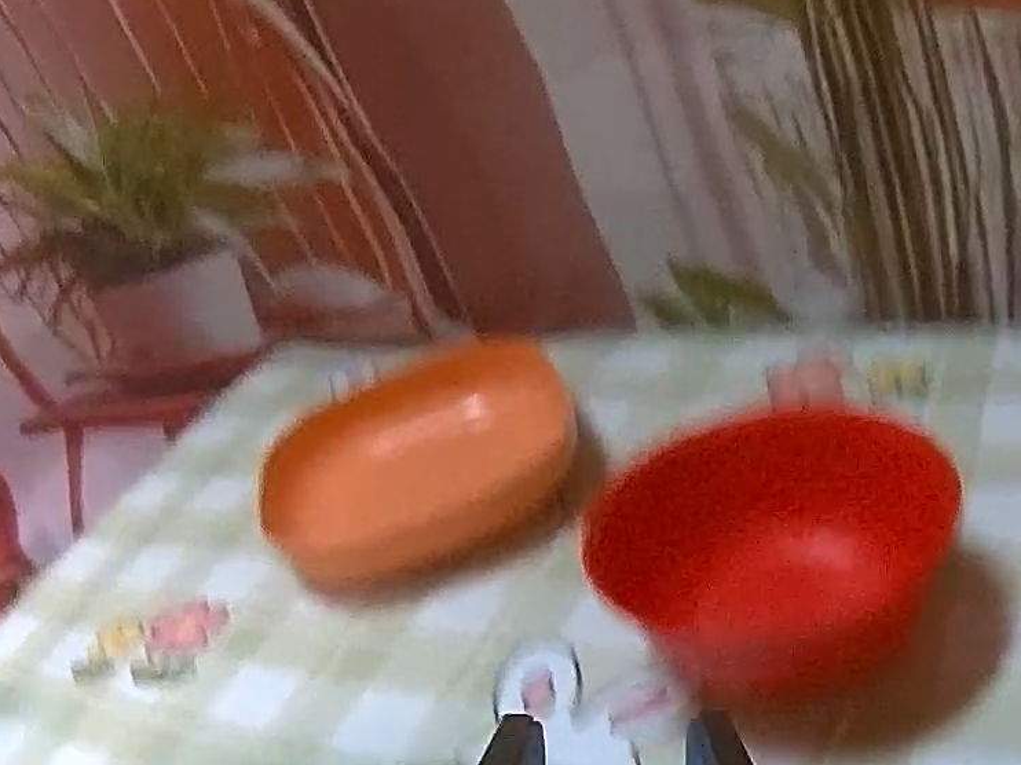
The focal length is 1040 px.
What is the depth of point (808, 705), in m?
0.31
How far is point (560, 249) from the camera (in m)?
0.59
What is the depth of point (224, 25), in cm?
52.0
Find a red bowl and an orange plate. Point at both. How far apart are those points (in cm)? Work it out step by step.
Red bowl: pixel (776, 549), depth ≈ 35.8 cm
Orange plate: pixel (432, 461), depth ≈ 48.3 cm
Difference in the image plane ≈ 14.6 cm
Depth difference = 48.3 - 35.8 = 12.5 cm
Distance = sqrt(difference in the image plane^2 + depth difference^2) = sqrt(14.6^2 + 12.5^2) = 19.2 cm
